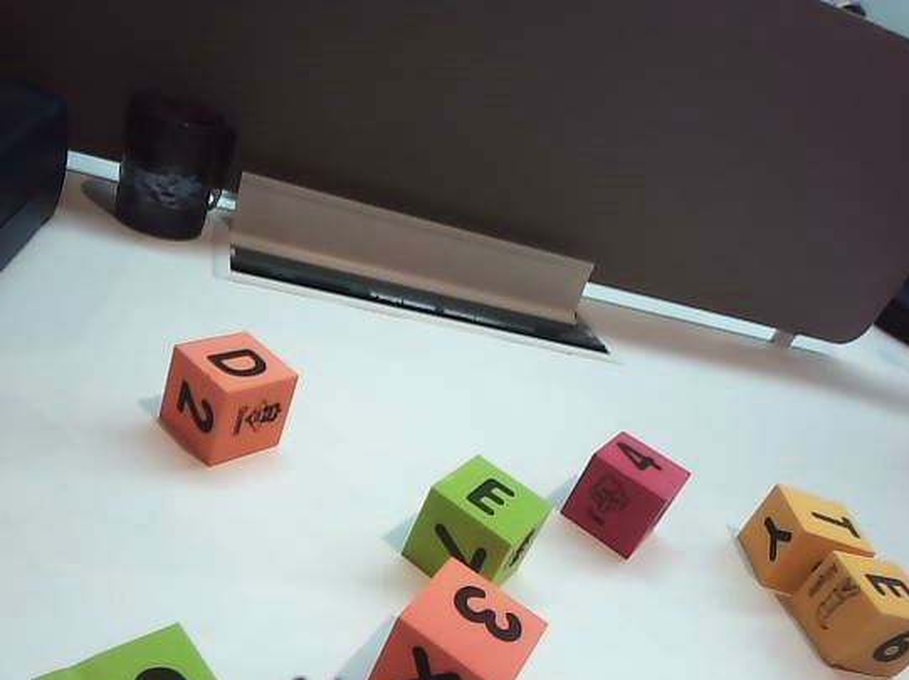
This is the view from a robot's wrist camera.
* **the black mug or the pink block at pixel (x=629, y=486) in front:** the pink block
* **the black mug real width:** 8 cm
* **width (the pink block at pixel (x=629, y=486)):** 5 cm
